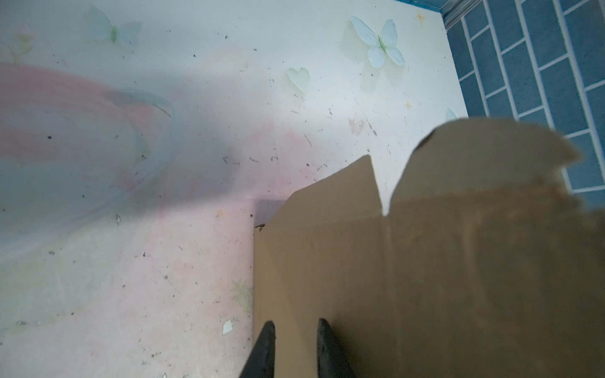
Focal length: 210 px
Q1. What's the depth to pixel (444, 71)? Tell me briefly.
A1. About 43.3 cm.

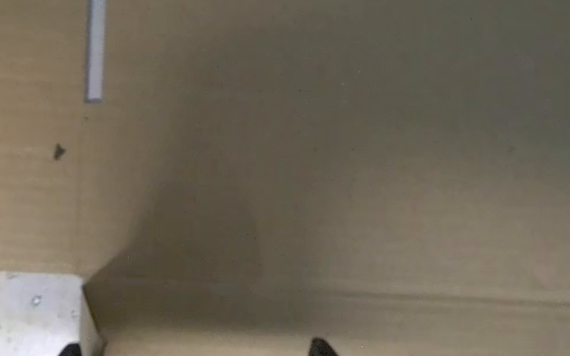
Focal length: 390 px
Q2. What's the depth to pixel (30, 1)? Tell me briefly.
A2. About 9.6 cm.

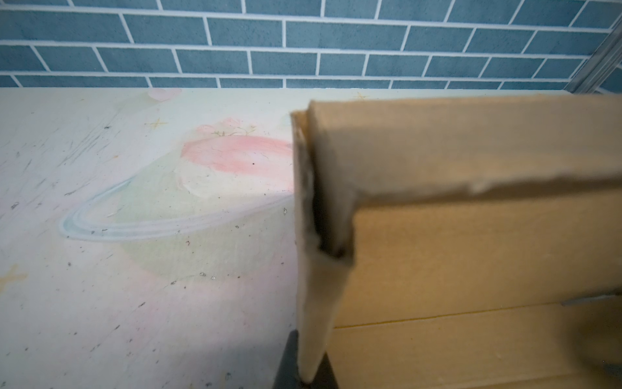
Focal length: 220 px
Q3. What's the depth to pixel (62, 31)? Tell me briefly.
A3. About 35.3 cm.

